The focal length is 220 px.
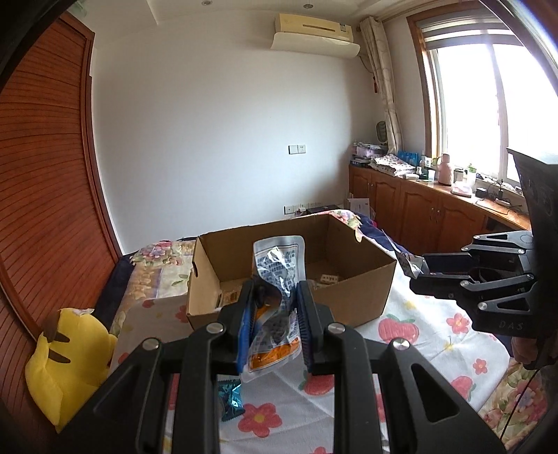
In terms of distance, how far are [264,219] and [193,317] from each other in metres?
1.935

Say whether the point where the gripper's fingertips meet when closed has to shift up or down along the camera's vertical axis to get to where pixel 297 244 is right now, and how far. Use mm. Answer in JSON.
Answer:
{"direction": "up", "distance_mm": 27}

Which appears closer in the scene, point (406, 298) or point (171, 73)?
point (406, 298)

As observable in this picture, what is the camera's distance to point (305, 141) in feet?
6.325

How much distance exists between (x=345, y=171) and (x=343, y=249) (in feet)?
6.376

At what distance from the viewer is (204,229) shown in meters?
2.016

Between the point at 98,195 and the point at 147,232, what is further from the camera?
the point at 147,232

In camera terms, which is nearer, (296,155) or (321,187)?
(296,155)

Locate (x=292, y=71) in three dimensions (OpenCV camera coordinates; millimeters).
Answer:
(140, -1507, 1605)

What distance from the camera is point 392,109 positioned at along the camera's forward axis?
157.8cm

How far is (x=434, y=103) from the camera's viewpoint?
49.46 inches

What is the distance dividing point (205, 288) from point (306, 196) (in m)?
1.918

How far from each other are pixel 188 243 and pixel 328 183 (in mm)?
1561

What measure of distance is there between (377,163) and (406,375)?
1.942 m

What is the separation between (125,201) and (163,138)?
70.7 centimetres

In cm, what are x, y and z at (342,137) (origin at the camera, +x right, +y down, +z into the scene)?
(67.2, -97.8, 199.5)

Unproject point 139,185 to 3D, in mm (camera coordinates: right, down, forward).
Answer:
(-1283, -426, 1662)

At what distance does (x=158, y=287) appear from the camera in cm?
79.6

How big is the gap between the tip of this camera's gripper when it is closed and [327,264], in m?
0.399

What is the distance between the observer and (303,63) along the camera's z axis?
1584 mm

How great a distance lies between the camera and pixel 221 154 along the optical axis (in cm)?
178.0

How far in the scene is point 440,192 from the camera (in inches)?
44.02

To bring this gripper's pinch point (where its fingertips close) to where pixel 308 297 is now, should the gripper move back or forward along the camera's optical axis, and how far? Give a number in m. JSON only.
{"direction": "back", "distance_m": 0.035}

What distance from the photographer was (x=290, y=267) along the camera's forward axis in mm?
117

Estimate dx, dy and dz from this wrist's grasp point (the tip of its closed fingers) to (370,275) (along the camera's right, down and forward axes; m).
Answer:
(0.129, 0.026, 0.144)

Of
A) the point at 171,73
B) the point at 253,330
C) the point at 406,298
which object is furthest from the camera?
the point at 171,73

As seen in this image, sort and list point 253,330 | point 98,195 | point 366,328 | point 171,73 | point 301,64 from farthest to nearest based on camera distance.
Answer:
1. point 301,64
2. point 171,73
3. point 98,195
4. point 366,328
5. point 253,330
